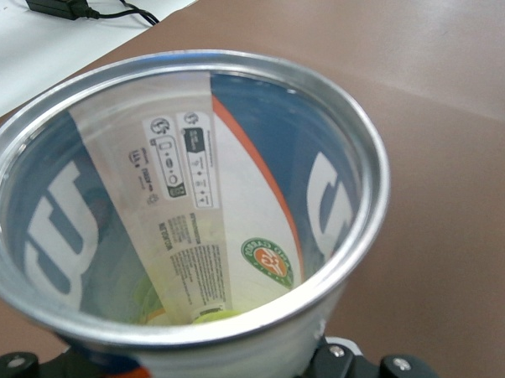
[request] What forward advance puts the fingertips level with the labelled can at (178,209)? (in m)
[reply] Around 0.014 m forward.
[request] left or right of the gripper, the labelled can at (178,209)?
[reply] It's left for the labelled can at (178,209).
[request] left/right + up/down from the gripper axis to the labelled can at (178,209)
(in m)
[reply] Move 0.022 m left and 0.059 m up.
